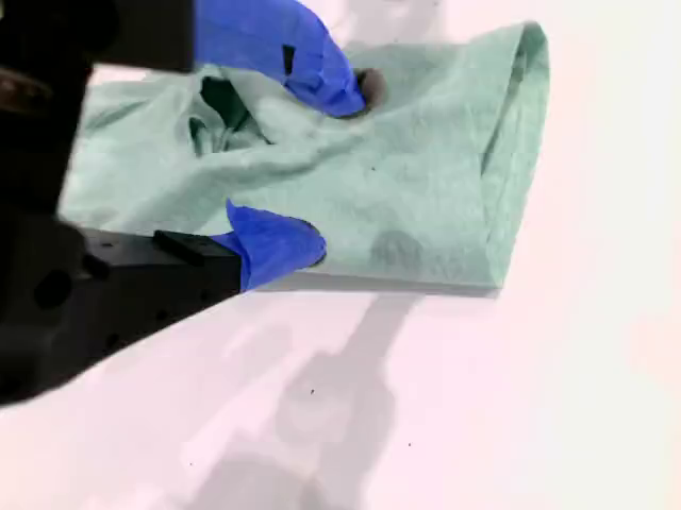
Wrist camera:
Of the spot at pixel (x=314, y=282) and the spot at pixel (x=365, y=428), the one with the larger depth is the spot at pixel (x=314, y=282).
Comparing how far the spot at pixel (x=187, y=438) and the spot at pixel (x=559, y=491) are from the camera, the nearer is the spot at pixel (x=559, y=491).
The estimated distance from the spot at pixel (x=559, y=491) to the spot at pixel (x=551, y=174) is 12.4 cm.
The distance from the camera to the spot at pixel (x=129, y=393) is 21.3 cm.
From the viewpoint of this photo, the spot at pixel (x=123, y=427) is 20.5 cm away.
